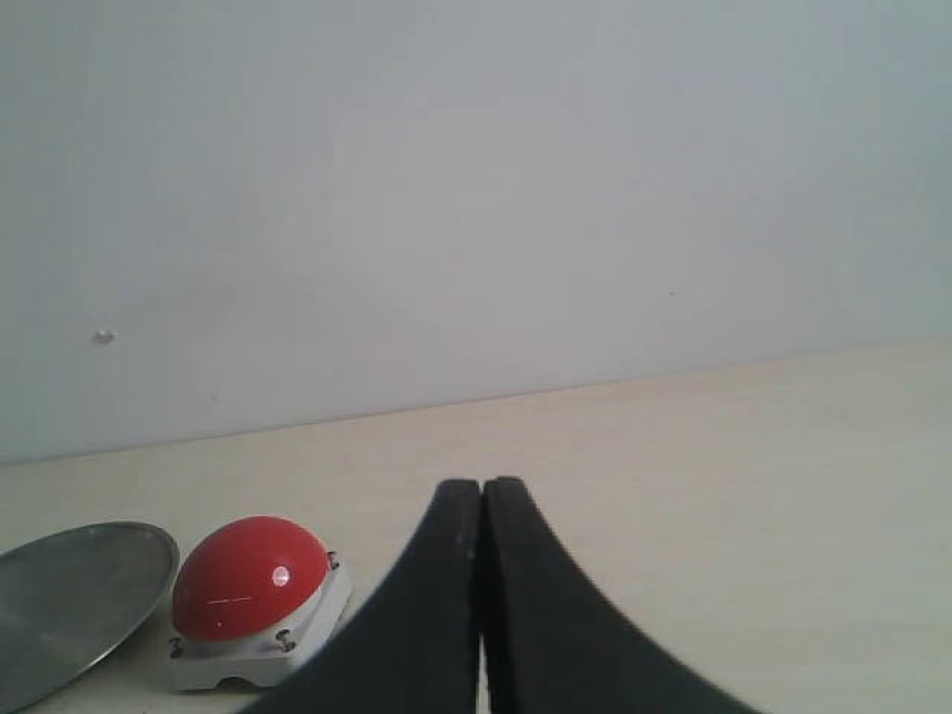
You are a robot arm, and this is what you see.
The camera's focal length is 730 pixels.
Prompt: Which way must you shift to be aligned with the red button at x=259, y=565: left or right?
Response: From what I can see, left.

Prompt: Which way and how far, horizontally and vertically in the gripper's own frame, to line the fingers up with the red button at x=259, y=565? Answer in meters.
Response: Shift 0.12 m left and 0.19 m down.

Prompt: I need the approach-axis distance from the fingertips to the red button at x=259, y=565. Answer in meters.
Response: About 0.24 m along the axis.

